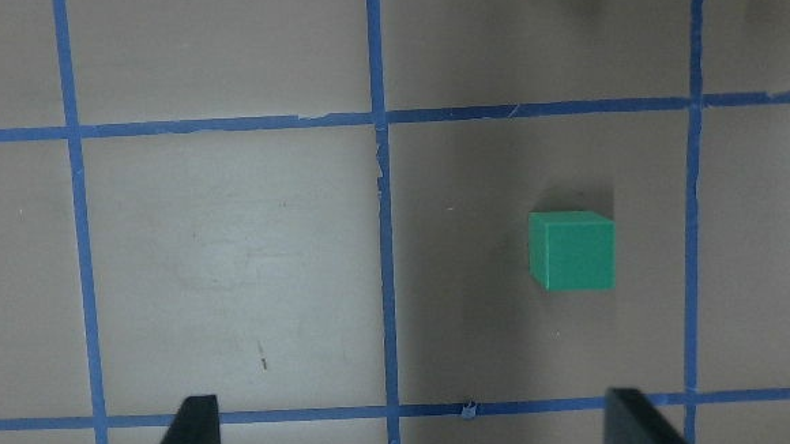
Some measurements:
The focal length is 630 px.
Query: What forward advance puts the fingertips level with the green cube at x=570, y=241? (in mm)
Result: ~287 mm.
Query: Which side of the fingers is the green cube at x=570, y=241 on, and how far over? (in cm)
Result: Right: 13.5 cm.
